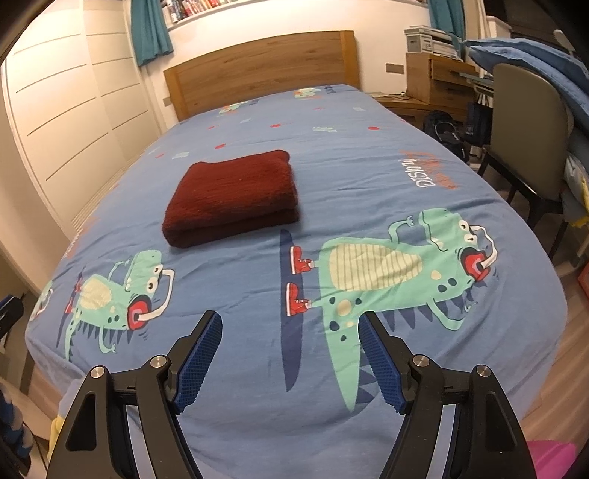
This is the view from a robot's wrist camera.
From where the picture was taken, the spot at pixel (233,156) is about 67 cm away.
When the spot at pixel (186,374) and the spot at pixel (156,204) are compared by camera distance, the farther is the spot at pixel (156,204).
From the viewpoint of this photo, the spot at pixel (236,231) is 38 cm away.
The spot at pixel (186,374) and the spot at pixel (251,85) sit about 198 cm from each other.
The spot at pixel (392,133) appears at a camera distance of 68 cm.
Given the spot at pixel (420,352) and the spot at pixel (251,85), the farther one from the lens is the spot at pixel (251,85).
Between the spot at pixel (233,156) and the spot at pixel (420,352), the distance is 68 cm.
